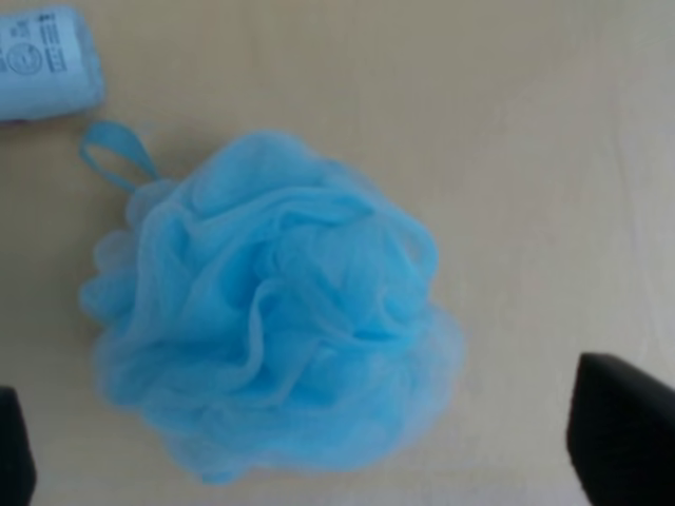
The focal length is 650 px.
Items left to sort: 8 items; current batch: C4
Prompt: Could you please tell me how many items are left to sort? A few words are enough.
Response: 8 items

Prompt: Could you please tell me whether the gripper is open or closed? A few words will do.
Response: It is open

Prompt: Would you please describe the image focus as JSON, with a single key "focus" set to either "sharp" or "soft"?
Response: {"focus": "soft"}

Prompt: I want the one farther from the camera, pixel (480, 32) or the sponge seen at (274, 327).
Response: pixel (480, 32)

Prompt: Can you tell how far pixel (92, 293) is from the camera? A rough figure will do. Spell it out.
Response: twenty-five centimetres

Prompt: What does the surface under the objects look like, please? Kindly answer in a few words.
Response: A plain, pale beige surface

